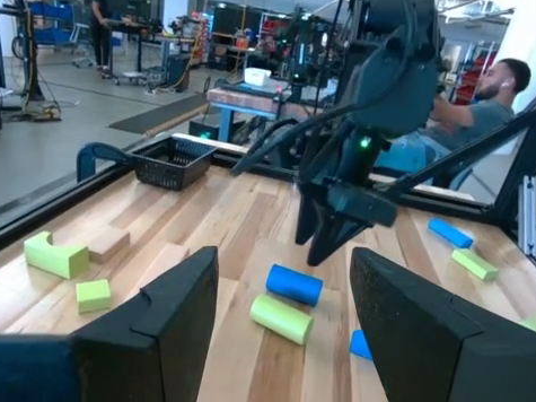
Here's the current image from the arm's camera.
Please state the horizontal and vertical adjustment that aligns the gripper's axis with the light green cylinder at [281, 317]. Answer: Shift 0.5 in right and 7.1 in down.
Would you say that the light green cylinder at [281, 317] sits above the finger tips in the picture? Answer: No.
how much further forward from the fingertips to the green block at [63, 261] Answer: Around 9.8 in to go.
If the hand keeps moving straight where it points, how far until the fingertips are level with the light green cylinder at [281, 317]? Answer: 8.3 in forward.
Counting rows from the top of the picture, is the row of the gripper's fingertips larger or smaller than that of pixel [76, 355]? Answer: The row number is smaller for the gripper's fingertips.
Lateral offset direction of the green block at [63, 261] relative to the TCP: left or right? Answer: From what I can see, left.
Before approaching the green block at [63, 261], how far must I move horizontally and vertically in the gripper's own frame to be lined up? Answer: Go 8.7 in left and 5.5 in down.
